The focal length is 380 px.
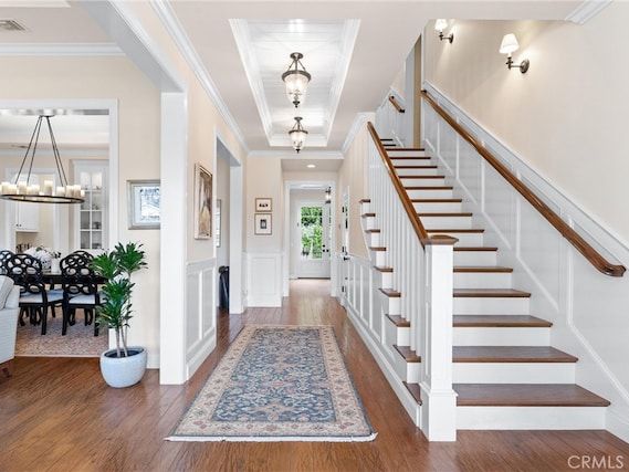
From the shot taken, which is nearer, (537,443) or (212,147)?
(537,443)

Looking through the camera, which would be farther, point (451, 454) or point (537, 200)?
point (537, 200)

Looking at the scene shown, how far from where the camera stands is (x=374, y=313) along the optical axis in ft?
13.1

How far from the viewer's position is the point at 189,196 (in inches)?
132

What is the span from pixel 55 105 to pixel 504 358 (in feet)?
13.9

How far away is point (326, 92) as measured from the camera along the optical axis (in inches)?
190

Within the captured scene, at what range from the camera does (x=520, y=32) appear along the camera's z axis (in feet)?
11.0

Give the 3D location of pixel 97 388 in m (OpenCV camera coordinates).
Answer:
(-1.74, 1.22, 2.99)

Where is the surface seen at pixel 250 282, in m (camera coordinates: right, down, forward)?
(-1.16, 0.84, 6.82)

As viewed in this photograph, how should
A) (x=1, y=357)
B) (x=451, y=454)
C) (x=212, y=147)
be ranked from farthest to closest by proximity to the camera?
(x=212, y=147), (x=1, y=357), (x=451, y=454)

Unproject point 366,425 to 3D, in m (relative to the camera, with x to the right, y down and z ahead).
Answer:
(0.33, 1.20, 2.43)

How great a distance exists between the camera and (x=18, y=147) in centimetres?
658

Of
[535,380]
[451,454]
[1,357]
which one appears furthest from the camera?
[1,357]

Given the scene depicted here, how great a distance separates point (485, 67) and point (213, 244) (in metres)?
3.40

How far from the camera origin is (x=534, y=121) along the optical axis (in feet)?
10.4

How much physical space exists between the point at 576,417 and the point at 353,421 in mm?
1351

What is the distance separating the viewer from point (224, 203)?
6.99 meters

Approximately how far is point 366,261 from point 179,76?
2.72 m

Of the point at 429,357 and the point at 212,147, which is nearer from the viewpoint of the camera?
the point at 429,357

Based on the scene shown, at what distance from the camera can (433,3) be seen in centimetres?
250

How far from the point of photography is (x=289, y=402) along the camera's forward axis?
2741 millimetres

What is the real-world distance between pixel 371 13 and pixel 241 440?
9.37 ft

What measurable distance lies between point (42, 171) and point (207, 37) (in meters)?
5.87
